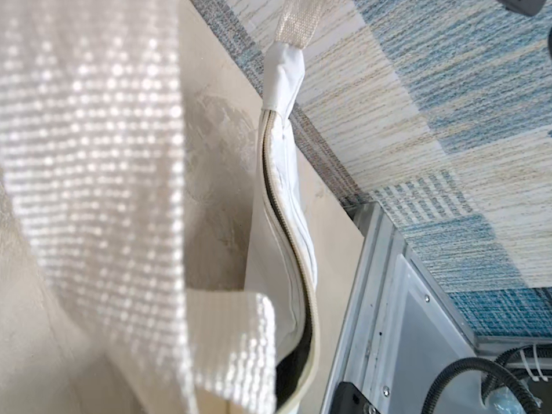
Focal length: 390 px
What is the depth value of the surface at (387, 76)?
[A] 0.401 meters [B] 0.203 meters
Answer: A
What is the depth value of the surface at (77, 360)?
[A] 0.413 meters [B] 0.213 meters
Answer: B
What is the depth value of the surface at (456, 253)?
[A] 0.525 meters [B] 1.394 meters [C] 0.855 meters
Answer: A
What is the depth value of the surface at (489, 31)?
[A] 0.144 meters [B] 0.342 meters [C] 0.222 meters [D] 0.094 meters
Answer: B
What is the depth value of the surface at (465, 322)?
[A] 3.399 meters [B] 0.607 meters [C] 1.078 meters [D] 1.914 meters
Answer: B
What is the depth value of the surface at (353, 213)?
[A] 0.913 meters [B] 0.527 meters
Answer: B
